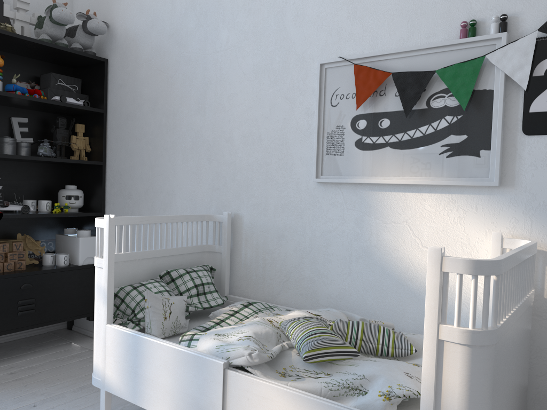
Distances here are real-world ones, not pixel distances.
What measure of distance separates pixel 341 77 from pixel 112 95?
152cm

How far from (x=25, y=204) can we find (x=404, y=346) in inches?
84.6

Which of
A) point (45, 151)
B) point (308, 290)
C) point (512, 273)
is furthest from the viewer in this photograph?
point (45, 151)

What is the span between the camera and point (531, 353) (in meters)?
1.51

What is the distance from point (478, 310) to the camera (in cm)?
160

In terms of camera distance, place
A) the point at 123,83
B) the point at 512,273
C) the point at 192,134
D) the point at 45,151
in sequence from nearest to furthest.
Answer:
1. the point at 512,273
2. the point at 192,134
3. the point at 45,151
4. the point at 123,83

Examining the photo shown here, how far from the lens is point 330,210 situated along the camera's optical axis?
193 cm

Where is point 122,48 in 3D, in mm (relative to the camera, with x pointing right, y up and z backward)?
(-866, 919, -2719)

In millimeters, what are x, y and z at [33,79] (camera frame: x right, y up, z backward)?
(-1407, 760, -2775)

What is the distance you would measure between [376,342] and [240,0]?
1.64m

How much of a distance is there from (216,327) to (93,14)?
220cm

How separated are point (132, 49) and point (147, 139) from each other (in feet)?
1.74

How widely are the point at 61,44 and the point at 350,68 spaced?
5.54ft

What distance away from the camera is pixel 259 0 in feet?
6.99

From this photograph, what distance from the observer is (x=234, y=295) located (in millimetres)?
2242

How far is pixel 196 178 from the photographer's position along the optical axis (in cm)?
238

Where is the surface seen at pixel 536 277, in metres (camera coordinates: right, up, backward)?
(0.83, -0.22, -1.50)

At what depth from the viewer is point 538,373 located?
1.50 meters

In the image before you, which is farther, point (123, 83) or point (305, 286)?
point (123, 83)

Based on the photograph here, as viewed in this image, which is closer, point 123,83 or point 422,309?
point 422,309

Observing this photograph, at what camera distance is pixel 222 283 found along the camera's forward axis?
7.27ft

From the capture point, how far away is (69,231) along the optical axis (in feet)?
9.33

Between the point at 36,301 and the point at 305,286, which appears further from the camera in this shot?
the point at 36,301
